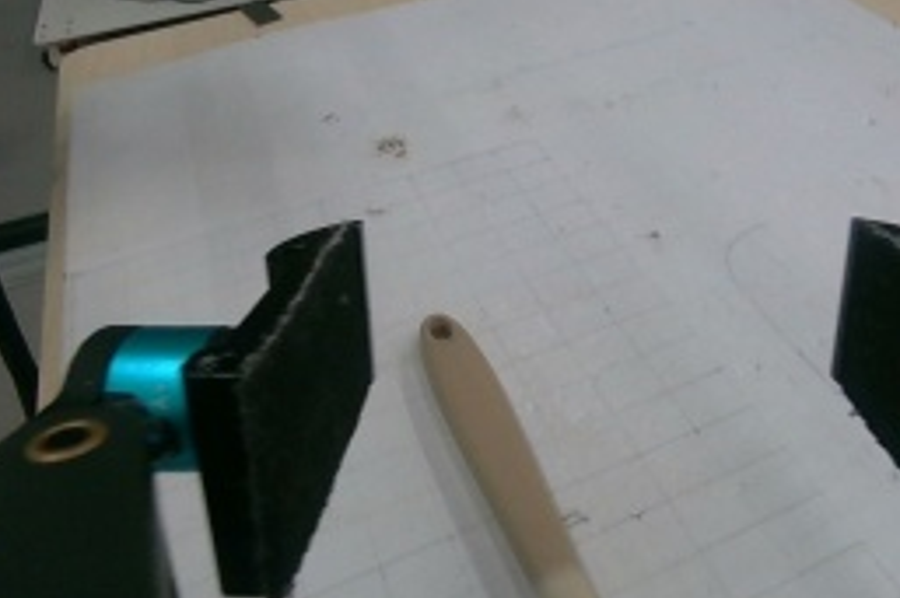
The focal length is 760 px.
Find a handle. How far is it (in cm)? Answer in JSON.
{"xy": [460, 375], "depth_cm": 27.9}
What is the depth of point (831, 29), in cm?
49.4
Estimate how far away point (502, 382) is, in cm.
29.6
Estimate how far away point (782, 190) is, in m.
0.374
